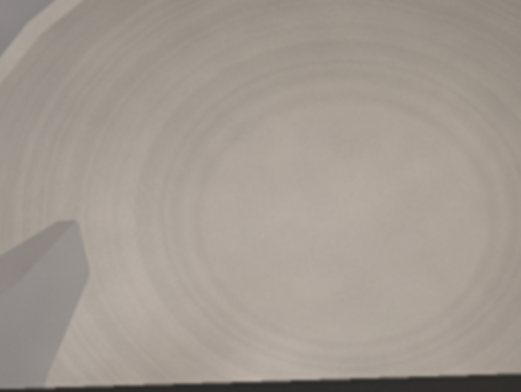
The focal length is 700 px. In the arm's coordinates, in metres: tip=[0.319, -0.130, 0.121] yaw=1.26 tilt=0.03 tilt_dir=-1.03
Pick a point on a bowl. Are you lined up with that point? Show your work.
Bowl: at (332, 149)
Where the gripper would land: (323, 144)
Error right in the picture ≈ 0.002 m
Error up in the picture ≈ -0.002 m
Picture right, in the arm's axes = (cos(yaw), sin(yaw)) = (cos(1.26), sin(1.26)) = (0.306, 0.952)
Picture up, in the arm's axes = (-sin(yaw), cos(yaw)) = (-0.952, 0.306)
Move = error right * picture right + error up * picture up = 0.002 * (0.306, 0.952) + (-0.002) * (-0.952, 0.306) = (0.003, 0.001) m
New position = tip + move = (0.319, -0.130) + (0.003, 0.001) = (0.322, -0.129) m
Length of the move = sqrt(0.003^2 + 0.001^2) = 0.003 m
Lined up (within 0.02 m)? 0.003 < 0.02, so yes
